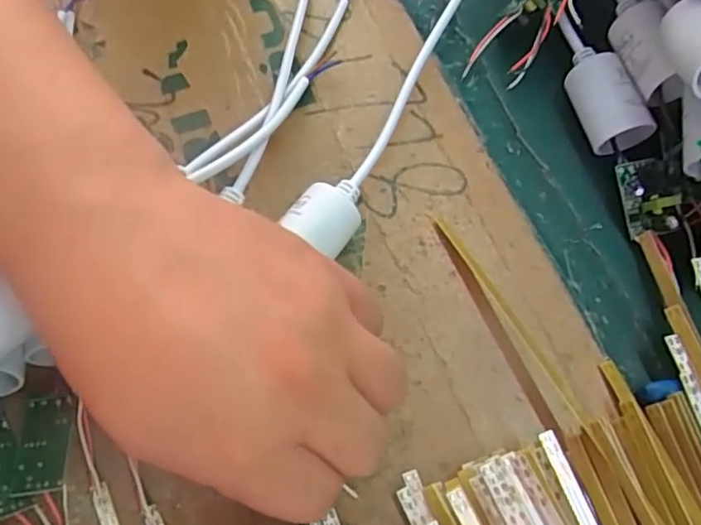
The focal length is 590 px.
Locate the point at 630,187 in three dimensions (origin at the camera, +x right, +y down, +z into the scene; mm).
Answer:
(131, -35, 278)

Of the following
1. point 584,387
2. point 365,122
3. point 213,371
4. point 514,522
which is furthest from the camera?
point 365,122

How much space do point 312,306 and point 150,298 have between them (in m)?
0.04

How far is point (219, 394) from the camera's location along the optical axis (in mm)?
155

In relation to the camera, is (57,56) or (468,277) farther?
(468,277)

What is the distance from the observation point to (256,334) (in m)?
0.16

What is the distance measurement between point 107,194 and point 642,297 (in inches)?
8.95

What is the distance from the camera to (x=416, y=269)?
269 millimetres

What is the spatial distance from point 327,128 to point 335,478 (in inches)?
6.94

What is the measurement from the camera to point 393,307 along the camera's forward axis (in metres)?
0.26

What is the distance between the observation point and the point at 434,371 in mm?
253

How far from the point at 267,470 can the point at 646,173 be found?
0.722 feet

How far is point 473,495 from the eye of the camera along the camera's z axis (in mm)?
222

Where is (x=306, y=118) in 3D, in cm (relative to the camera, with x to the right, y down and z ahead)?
(-2.2, -7.3, 29.8)

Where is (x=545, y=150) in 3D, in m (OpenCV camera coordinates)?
(0.098, -0.056, 0.297)

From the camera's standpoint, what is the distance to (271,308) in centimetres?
16.6

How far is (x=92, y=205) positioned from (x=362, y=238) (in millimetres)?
135

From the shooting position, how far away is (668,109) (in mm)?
294

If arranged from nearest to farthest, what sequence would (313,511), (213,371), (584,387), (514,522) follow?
1. (213,371)
2. (313,511)
3. (514,522)
4. (584,387)

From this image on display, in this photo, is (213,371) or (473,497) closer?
(213,371)

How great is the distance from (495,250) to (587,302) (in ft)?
0.15

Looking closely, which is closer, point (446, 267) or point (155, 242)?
point (155, 242)

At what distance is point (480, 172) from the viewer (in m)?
0.29
